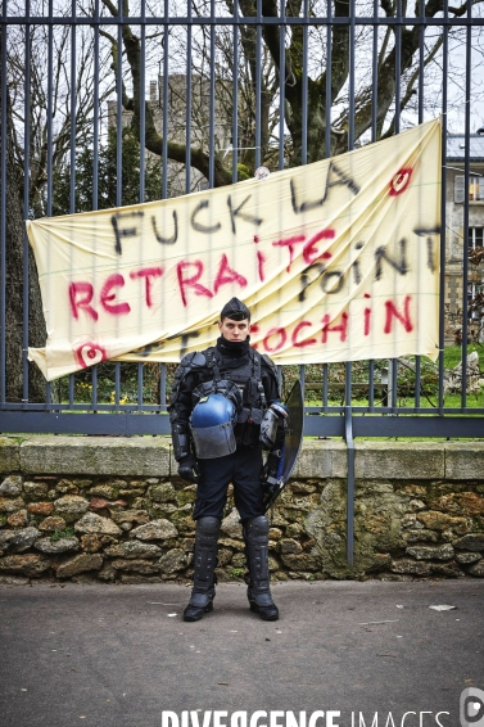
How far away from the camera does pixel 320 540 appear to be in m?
6.06

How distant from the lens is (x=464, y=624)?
5.10 meters

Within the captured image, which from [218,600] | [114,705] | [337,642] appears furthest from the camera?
[218,600]

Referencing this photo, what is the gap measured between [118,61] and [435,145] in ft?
7.24

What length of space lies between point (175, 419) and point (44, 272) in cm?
162

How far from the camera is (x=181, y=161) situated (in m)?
13.2

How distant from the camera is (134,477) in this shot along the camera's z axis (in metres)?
6.04

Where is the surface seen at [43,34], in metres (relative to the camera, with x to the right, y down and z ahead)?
(-3.24, -5.36, 14.56)

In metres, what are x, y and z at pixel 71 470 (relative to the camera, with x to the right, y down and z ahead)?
(-1.15, 0.72, 6.01)

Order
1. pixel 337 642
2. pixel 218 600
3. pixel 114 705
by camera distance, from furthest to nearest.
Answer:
pixel 218 600 → pixel 337 642 → pixel 114 705

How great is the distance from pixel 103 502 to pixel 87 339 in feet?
3.69

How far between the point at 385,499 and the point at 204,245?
6.94ft

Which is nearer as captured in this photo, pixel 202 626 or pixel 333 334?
pixel 202 626

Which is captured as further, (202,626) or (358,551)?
(358,551)

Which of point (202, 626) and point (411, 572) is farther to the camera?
point (411, 572)

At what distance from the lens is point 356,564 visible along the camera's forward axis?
6.06 metres

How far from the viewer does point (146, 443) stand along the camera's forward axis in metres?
6.04

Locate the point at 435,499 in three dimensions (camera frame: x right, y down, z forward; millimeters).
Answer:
(1310, 915, 6046)

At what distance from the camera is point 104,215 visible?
617cm

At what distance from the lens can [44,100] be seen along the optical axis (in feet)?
51.2

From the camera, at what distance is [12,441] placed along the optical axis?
6099 millimetres

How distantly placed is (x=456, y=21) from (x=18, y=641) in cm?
478

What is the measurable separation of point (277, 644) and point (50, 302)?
2.82 m
